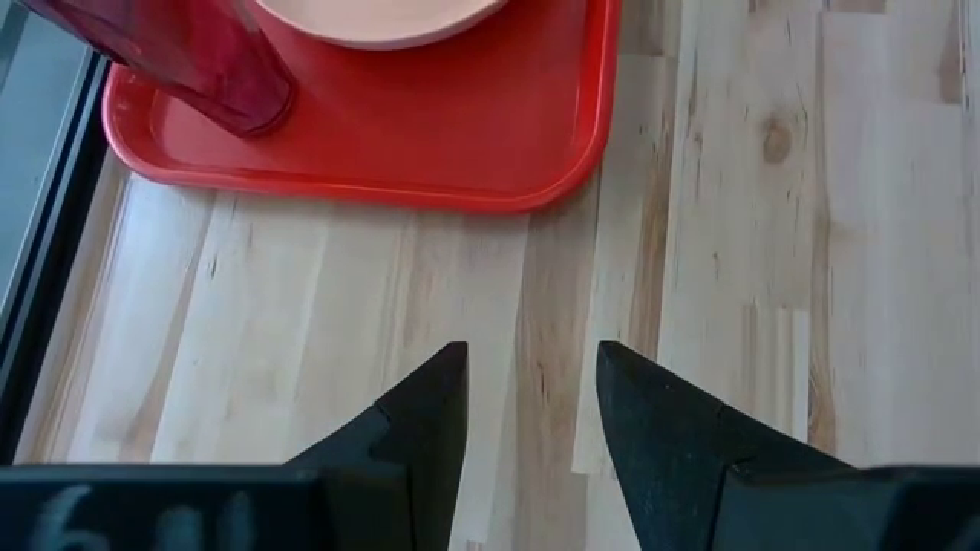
Prompt: move needed by the fingertips to reach the tray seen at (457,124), gripper frame
In centimeters, please. Roughly is fine. Just the number. Positive means right and down and forward.
Response: (-4, -4, 26)

